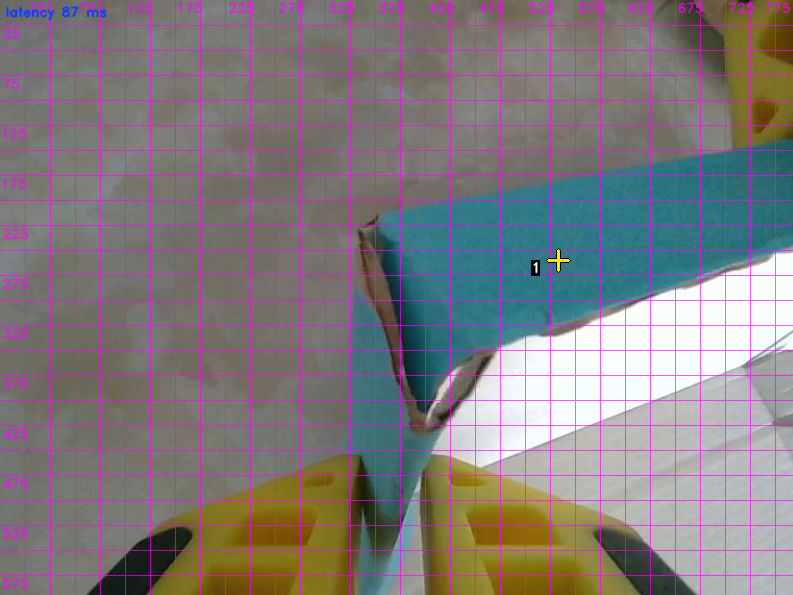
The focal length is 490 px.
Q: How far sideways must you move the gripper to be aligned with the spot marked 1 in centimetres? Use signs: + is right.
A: +2.1
